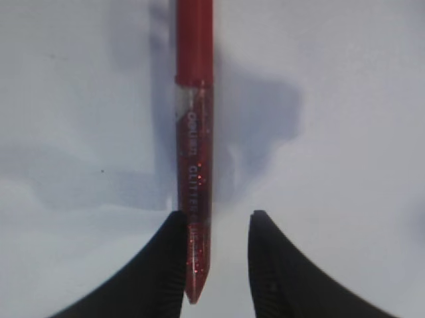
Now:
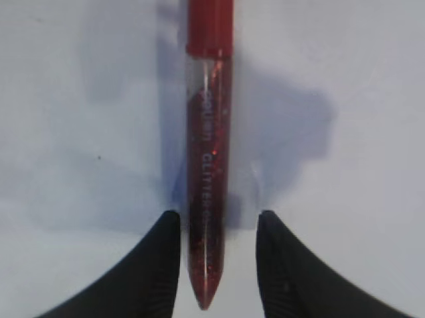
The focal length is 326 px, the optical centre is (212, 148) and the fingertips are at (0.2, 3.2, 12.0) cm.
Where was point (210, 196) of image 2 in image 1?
[196, 202]
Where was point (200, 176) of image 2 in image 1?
[187, 185]
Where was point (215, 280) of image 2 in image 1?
[203, 276]
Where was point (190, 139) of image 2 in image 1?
[179, 154]
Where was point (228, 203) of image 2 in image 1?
[212, 203]
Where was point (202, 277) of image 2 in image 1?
[191, 274]
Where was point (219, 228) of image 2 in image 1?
[205, 228]
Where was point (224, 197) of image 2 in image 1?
[209, 201]
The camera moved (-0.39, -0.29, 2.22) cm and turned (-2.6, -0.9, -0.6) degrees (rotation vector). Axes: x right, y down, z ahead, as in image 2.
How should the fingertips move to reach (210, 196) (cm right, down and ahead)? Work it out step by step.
Match in image 1: (196, 202)
Lens distortion: small
Corrected for the turn = (196, 202) rotated by (2.6, 0.9, 0.6) degrees = (201, 187)
Disparity in x = 201 - 210 = -9 px, too small to triangulate
Depth by eye ≈ 10.6 cm
Right of the camera = (x - centre x) · depth / focal length = (210 - 212) · 10.6 / 326 = -0.1 cm
Down from the camera = (y - centre y) · depth / focal length = (196 - 148) · 10.6 / 326 = 1.6 cm
Offset = (right, down, depth) - fingertips = (-0.1, 1.6, 10.6) - (0.2, 3.2, 12.0) = (-0.3, -1.6, -1.4) cm
Between the fingers? no
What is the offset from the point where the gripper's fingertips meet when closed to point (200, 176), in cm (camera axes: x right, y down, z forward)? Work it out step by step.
Match in image 1: (187, 185)
Lens distortion: small
Corrected for the turn = (187, 185) rotated by (2.6, 0.9, 0.6) degrees = (192, 170)
Disparity in x = 192 - 200 = -8 px, too small to triangulate
Depth by eye ≈ 10.4 cm
Right of the camera = (x - centre x) · depth / focal length = (200 - 212) · 10.4 / 326 = -0.4 cm
Down from the camera = (y - centre y) · depth / focal length = (176 - 148) · 10.4 / 326 = 0.9 cm
Offset = (right, down, depth) - fingertips = (-0.4, 0.9, 10.4) - (0.2, 3.2, 12.0) = (-0.6, -2.3, -1.6) cm
Between the fingers? no
